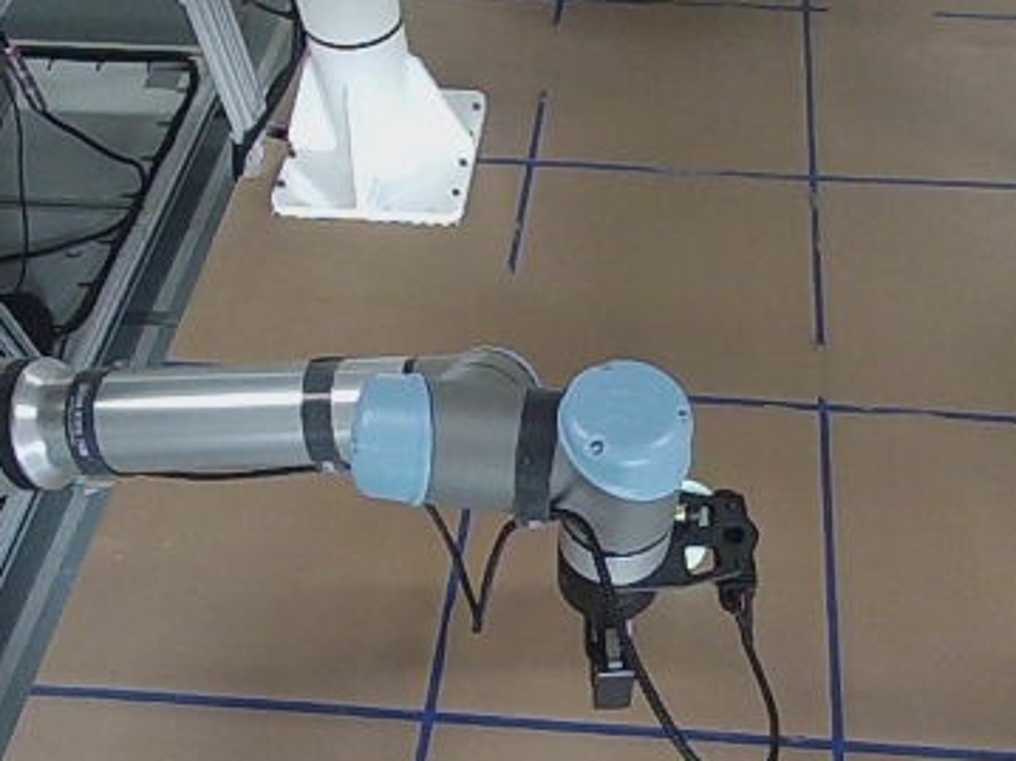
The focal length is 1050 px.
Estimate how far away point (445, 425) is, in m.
0.589
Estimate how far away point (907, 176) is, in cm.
147.3
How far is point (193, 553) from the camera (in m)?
1.125
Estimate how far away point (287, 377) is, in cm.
72.4
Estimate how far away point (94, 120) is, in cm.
264.3
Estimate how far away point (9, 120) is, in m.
2.596
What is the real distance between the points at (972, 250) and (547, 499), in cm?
98.7
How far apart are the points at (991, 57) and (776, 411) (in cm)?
79.2
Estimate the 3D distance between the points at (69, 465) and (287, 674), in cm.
39.6
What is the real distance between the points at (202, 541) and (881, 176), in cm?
100.8
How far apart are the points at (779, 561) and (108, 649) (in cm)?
69.8
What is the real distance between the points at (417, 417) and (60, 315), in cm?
202.1
